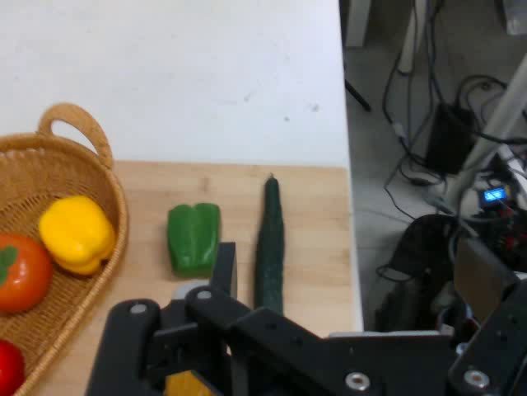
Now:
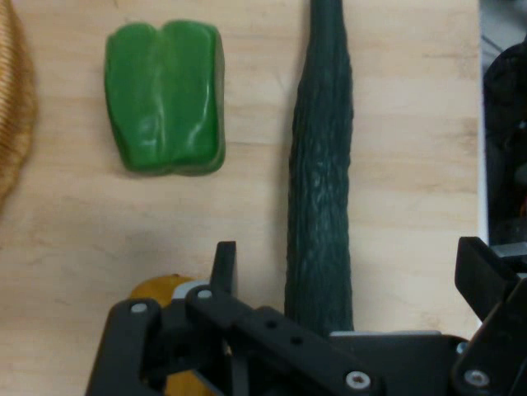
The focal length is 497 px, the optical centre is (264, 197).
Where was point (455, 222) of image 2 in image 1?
[339, 301]
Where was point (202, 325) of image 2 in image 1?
on the gripper
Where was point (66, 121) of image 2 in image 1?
[140, 253]
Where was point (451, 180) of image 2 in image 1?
[337, 279]
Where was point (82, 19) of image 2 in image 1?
[150, 203]
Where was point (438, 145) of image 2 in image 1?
[330, 262]
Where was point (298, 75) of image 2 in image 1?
[259, 228]
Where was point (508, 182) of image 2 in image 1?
[427, 313]
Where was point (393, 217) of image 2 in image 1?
[307, 298]
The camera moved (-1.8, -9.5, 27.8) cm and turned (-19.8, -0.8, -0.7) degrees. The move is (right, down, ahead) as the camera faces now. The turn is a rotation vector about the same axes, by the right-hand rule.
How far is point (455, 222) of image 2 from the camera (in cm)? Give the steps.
In image 1: (339, 301)
Lens distortion: small
Without the rotation = (339, 301) rotated by (19.8, 0.8, 0.7) degrees = (345, 128)
Disparity in x = 345 - 455 = -110 px
Pixels from centre = 345 - 264 = 81 px
Depth = (focal length * move right - pixels from centre * move ahead) / disparity = (497 * (-1.8) - 81 * 27.8) / (-110) = (-894.6 - 2251.8) / (-110) = -3146.4 / (-110) = 28.6 cm
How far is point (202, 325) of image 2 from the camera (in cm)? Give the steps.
In image 1: it moves with the camera, so can't triangulate
Depth ≈ 12.8 cm
